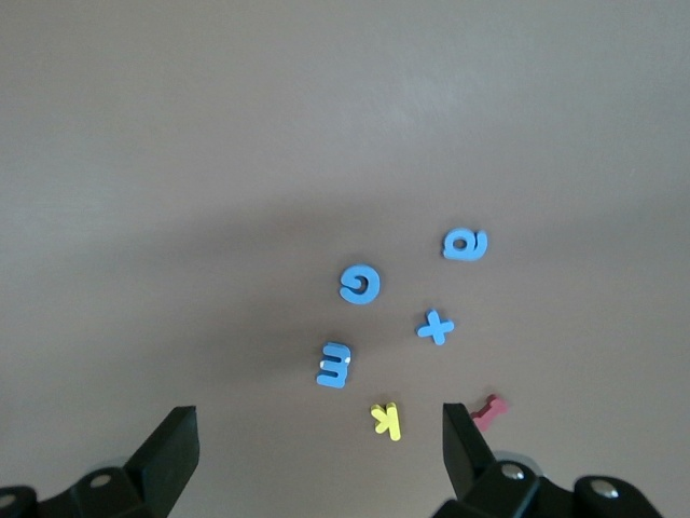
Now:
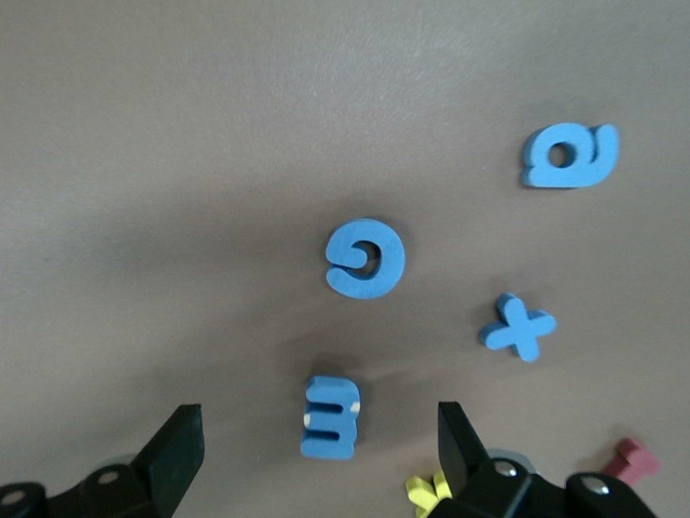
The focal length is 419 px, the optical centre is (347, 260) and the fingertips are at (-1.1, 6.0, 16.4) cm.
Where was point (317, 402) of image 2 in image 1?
[328, 355]
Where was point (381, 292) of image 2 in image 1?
[366, 302]
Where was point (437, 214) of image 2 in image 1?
[398, 265]
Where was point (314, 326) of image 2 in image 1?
[330, 315]
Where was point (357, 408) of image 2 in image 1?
[348, 361]
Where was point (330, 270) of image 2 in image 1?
[342, 288]
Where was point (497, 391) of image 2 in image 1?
[422, 359]
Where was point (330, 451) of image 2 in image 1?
[332, 382]
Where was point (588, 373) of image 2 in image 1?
[471, 355]
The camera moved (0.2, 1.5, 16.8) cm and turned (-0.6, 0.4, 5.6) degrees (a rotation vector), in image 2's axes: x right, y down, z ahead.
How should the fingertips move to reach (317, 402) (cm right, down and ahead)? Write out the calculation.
In image 1: (328, 355)
Lens distortion: small
With the camera's turn undone = (328, 355) rotated by (0.6, -0.4, -5.6) degrees = (334, 352)
Disparity in y = 352 − 402 = -50 px
Pixels from centre = 352 − 260 = 92 px
Depth = (focal length × move down − pixels from centre × move ahead) ÷ disparity = (419 × 1.5 − 92 × 16.8) ÷ (-50) = (628.5 − 1545.6) ÷ (-50) = -917.1 ÷ (-50) = 18.3 cm
Right of the camera = (x − centre x) × depth ÷ focal length = (317 − 347) × 18.3 ÷ 419 = -1.3 cm
Down from the camera = (y − centre y) × depth ÷ focal length = (402 − 260) × 18.3 ÷ 419 = 6.2 cm
Offset = (right, down, depth) − fingertips = (-1.3, 6.2, 18.3) − (-1.1, 6.0, 16.4) = (-0.2, 0.2, 1.9) cm
Is that point where the fingertips would close? no
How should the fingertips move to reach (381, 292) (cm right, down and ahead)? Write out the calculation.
In image 1: (366, 302)
Lens distortion: small, but the parallax is too slight for a reliable depth
Estimated depth ≈ 16.6 cm
Right of the camera = (x − centre x) × depth ÷ focal length = (381 − 347) × 16.6 ÷ 419 = 1.3 cm
Down from the camera = (y − centre y) × depth ÷ focal length = (292 − 260) × 16.6 ÷ 419 = 1.3 cm
Offset = (right, down, depth) − fingertips = (1.3, 1.3, 16.6) − (-1.1, 6.0, 16.4) = (2.4, -4.7, 0.2) cm
Is that point where the fingertips would close? no
